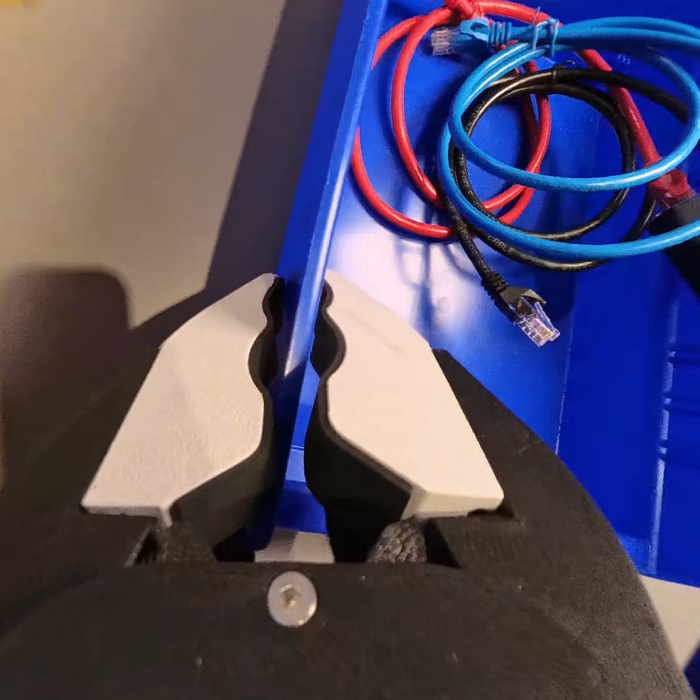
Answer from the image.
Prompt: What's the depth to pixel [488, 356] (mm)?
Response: Roughly 246 mm from the viewpoint.

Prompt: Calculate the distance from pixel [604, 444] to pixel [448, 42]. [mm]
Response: Straight line: 234 mm.

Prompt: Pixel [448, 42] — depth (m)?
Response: Somewhere near 0.224 m.

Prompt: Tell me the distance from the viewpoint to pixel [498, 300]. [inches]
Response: Its depth is about 8.2 in.

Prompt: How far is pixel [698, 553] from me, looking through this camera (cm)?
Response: 21.2 cm or so.

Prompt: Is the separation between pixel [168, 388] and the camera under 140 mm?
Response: Yes.

